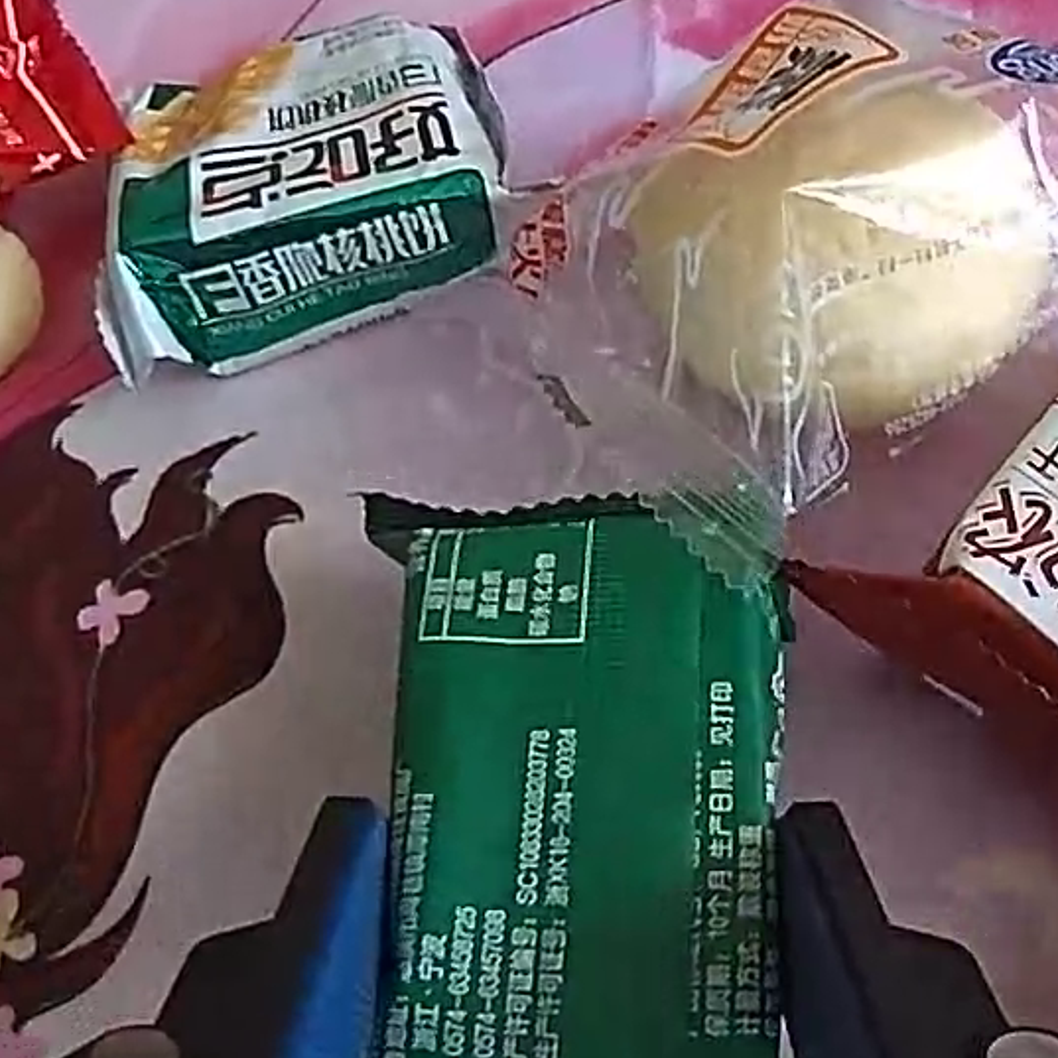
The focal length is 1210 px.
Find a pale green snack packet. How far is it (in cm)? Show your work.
Position in the image: (286, 203)
Endpoints: (105, 260), (499, 125)
Apparent size = sqrt((499 - 105)^2 + (260 - 125)^2) = 416 px
Real size: about 6.4 cm
Distance = focal length * real size / apparent size = 1210 * 6.4 / 416 = 18.6 cm
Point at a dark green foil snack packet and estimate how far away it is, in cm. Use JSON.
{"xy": [594, 692], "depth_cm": 12.3}
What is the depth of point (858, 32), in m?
0.15
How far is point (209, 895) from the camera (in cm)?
14.5
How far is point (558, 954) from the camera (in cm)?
10.9
